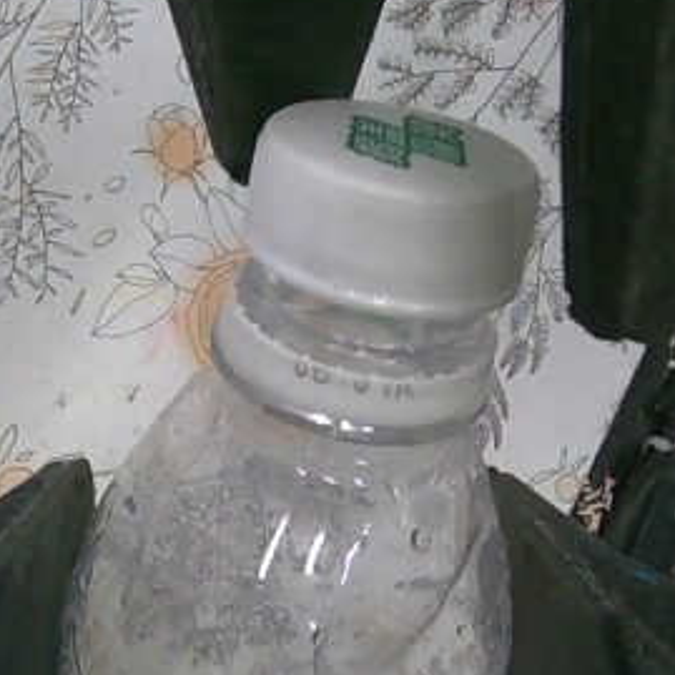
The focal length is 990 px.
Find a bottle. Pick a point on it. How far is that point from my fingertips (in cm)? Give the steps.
Where the fingertips would meet: at (284, 492), depth ≈ 14.9 cm
Bottle: at (289, 616), depth ≈ 10.7 cm
Ahead = object depth - fingertip depth = 10.7 - 14.9 = -4.2 cm
Right of the fingertips ≈ 0.1 cm
Down from the fingertips ≈ 0.8 cm
Distance = √(ahead² + right² + down²) = √((-4.2)² + 0.1² + 0.8²) = 4.3 cm
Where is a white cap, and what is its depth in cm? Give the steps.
Position in the image: (382, 207)
Edges: (251, 182), (529, 237)
Apparent span = √((529 - 251)² + (237 - 182)²) = 283 px
Physical span ≈ 2.8 cm
Depth = focal length · physical span / apparent span = 990 · 2.8 / 283 = 9.8 cm
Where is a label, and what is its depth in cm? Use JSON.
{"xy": [377, 139], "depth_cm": 9.9}
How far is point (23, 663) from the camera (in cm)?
11.4
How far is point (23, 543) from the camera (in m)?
0.11
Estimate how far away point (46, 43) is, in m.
0.27
